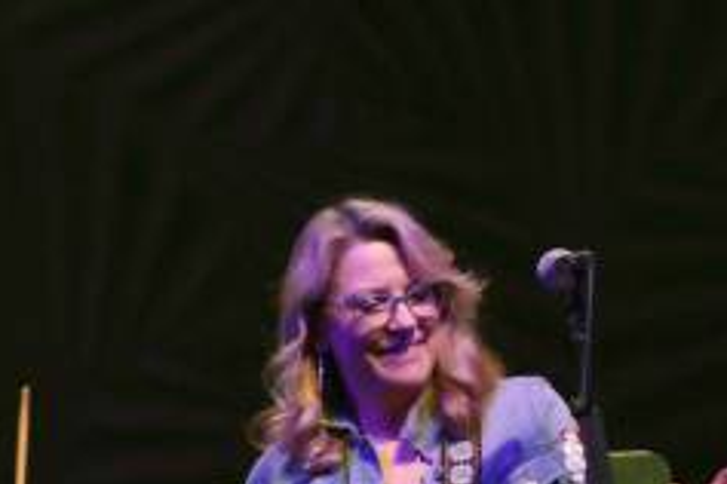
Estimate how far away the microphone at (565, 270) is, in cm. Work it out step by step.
Opposite edges: (536, 264), (594, 264)
Actual span across the line of sight ≈ 8.1 cm
Apparent span = 594 - 536 = 58 px
Focal length ≈ 5650 px
Distance from the camera = focal length * actual span / apparent span = 5650 * 8.1 / 58 = 789.1 cm
